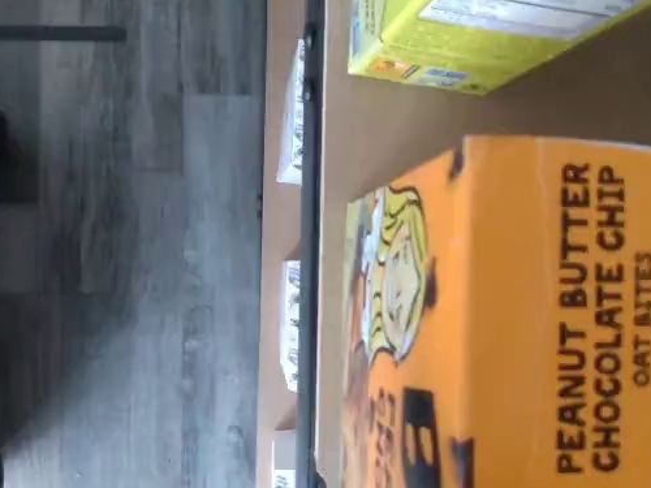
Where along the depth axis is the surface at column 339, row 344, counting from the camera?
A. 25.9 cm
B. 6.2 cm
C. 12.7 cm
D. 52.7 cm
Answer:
A
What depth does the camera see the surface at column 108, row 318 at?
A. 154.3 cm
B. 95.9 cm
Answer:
B
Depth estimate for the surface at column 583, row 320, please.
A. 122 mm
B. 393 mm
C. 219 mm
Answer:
A
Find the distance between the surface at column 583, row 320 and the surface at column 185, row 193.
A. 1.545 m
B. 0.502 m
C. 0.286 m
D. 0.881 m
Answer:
D
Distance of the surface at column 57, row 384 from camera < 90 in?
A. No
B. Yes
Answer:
B
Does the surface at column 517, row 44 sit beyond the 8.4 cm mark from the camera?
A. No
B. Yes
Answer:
B
